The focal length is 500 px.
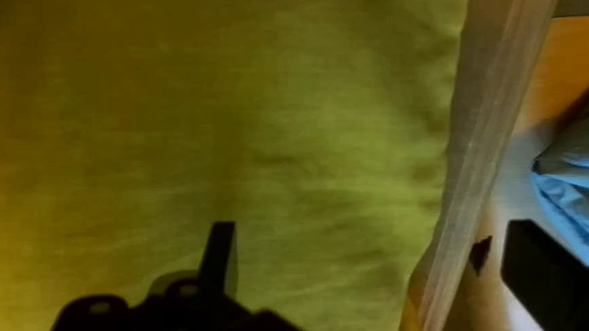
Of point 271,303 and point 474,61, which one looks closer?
point 271,303

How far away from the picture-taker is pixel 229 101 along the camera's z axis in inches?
5.84

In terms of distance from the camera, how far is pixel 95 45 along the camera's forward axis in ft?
0.471

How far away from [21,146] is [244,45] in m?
0.073

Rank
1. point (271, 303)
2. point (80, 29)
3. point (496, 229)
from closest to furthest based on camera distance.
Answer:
point (80, 29) → point (271, 303) → point (496, 229)

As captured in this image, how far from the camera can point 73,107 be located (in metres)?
0.147

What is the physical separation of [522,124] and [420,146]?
0.426m

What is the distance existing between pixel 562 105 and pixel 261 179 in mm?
475

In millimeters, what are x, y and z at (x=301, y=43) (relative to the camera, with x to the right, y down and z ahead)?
(2, -36, 147)

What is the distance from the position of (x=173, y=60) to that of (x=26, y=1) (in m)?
0.045

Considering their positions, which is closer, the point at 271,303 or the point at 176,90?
the point at 176,90

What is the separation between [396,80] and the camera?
6.46 inches

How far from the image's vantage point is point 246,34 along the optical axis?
5.67 inches

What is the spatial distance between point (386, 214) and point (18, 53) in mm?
131

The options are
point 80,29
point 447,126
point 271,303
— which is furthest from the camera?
point 447,126

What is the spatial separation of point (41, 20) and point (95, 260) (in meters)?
0.073

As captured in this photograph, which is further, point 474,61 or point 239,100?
point 474,61

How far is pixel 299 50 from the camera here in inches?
5.82

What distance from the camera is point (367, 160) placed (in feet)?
0.555

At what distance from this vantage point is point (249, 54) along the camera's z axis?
0.478 ft

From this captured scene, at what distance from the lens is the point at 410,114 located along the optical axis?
0.563ft

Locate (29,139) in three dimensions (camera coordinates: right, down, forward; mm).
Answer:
(-79, -8, 147)

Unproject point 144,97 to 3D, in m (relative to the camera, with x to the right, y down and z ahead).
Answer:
(-0.044, -0.020, 0.146)
